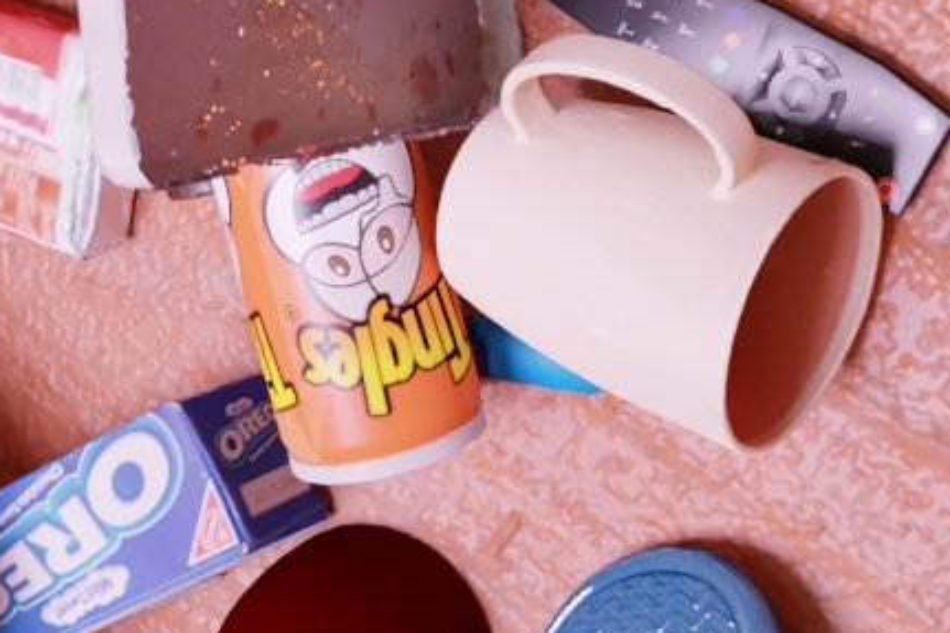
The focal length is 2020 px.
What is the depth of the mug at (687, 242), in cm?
56.1
